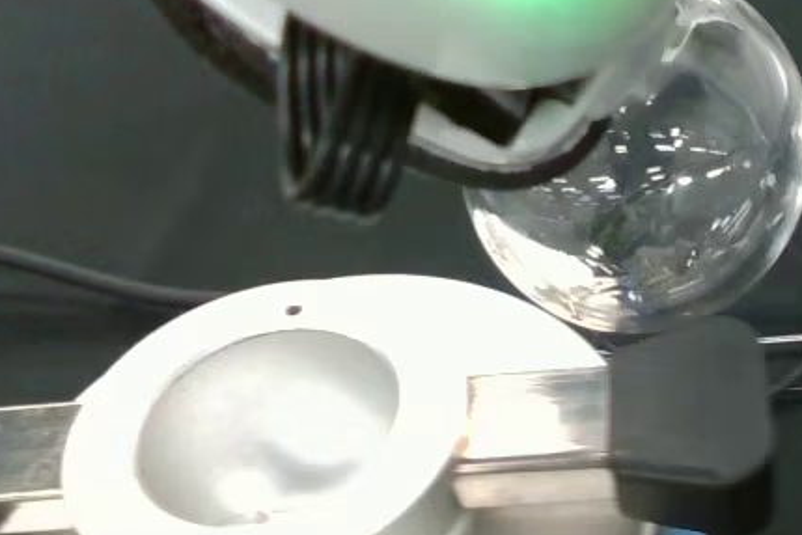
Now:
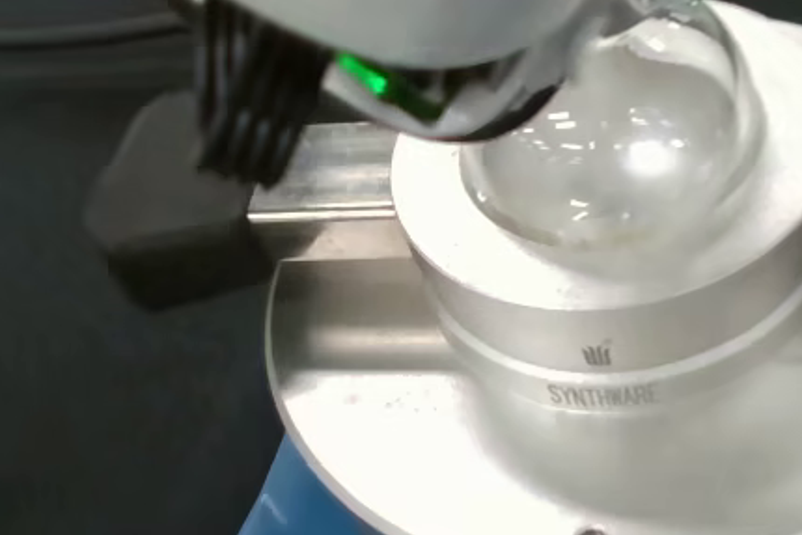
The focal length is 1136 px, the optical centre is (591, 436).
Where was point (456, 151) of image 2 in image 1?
[129, 434]
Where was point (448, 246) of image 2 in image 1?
[111, 529]
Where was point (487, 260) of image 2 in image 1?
out of view
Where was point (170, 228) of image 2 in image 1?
out of view
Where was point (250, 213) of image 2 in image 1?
out of view
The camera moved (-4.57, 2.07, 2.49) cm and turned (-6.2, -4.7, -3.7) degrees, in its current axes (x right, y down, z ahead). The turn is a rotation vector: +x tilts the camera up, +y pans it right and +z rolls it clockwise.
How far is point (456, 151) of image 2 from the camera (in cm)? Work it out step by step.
Same point in image 1: (129, 434)
Lens distortion: small
Without the rotation = (129, 434) rotated by (6.2, 4.7, 3.7) degrees = (236, 286)
Parallax in x = 236 - 456 = -220 px
Pixels from centre = 236 - 591 = -355 px
Depth = (focal length × move right - pixels from centre × move ahead) / parallax = (1136 × (-4.57) - (-355) × 2.49) / (-220) = (-5191.52 - (-883.95)) / (-220) = -4307.57 / (-220) = 19.6 cm
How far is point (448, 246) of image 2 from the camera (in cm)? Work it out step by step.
Same point in image 1: (111, 529)
Lens distortion: small
Without the rotation = (111, 529) rotated by (6.2, 4.7, 3.7) degrees = (217, 378)
Parallax in x = 217 - 448 = -231 px
Pixels from centre = 217 - 591 = -374 px
Depth = (focal length × move right - pixels from centre × move ahead) / parallax = (1136 × (-4.57) - (-374) × 2.49) / (-231) = (-5191.52 - (-931.26)) / (-231) = -4260.26 / (-231) = 18.4 cm
